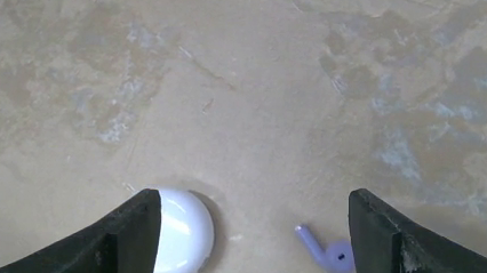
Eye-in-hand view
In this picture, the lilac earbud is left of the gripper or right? right
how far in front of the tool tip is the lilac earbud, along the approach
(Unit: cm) 1.1
